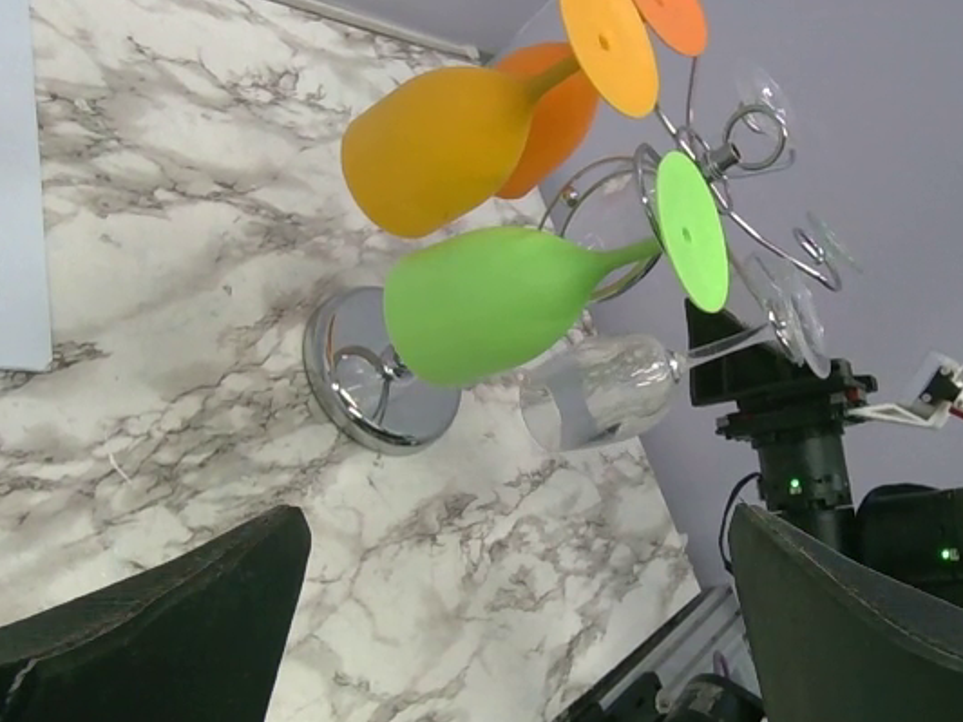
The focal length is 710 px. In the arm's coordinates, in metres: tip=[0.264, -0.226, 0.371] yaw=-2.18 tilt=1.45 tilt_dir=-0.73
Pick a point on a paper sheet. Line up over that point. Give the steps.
Paper sheet: pixel (8, 292)
Where the gripper would land: (43, 710)
Offset right in the picture ~ -0.091 m
Offset up in the picture ~ 0.221 m
Picture right, in the arm's axes = (cos(yaw), sin(yaw)) = (cos(-2.18), sin(-2.18)) = (-0.572, -0.820)
Picture up, in the arm's axes = (-sin(yaw), cos(yaw)) = (0.820, -0.572)
Move = offset right * picture right + offset up * picture up = -0.091 * (-0.572, -0.820) + 0.221 * (0.820, -0.572) = (0.233, -0.052) m
New position = tip + move = (0.264, -0.226) + (0.233, -0.052) = (0.497, -0.278) m
Distance to move = sqrt(0.233**2 + (-0.052)**2) = 0.239 m
Lined up already (within 0.02 m)? 0.239 >= 0.02, so no
